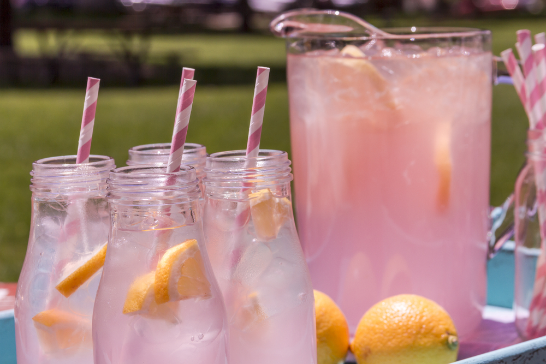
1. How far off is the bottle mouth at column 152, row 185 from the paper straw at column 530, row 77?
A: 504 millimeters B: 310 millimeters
B
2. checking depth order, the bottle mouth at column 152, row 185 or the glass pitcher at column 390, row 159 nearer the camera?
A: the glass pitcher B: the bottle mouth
B
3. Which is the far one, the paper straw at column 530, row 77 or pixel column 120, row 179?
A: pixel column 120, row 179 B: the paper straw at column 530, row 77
B
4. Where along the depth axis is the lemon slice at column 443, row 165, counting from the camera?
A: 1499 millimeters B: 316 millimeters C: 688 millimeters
C
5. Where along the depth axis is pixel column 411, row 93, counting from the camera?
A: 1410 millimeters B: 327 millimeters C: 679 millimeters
C
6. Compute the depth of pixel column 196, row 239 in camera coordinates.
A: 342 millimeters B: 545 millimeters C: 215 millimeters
B
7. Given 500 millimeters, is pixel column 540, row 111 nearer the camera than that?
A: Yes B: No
B
